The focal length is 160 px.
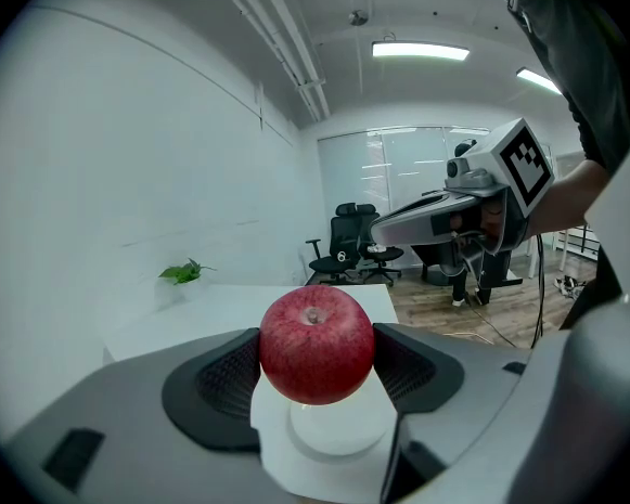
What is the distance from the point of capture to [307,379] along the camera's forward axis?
0.063 meters

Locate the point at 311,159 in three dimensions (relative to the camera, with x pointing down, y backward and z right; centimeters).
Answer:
(-160.5, -260.7, -5.4)

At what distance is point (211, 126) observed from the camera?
809mm

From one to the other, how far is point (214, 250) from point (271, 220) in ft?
2.507

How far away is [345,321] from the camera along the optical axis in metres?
0.075

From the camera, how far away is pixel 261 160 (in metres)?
1.415

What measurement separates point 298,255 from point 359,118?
98.86 inches

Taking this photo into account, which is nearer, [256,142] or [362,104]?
[256,142]

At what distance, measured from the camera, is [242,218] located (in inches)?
45.61

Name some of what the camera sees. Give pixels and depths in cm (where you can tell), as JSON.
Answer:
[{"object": "apple", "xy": [317, 344], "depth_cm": 6.6}, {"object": "white table", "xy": [225, 307], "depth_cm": 58.0}, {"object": "white plate", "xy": [337, 431]}]

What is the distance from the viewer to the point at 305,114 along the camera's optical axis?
2411 mm

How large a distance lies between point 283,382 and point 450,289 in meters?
2.459

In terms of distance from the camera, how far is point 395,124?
2.152 meters

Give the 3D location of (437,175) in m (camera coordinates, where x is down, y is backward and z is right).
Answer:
(-1.278, -2.200, 2.049)

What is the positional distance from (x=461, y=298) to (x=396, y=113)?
9.686ft

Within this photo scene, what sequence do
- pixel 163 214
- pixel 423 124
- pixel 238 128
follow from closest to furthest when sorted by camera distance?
1. pixel 163 214
2. pixel 238 128
3. pixel 423 124

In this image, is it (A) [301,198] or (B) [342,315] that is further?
(A) [301,198]

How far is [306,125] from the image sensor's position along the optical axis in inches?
97.02
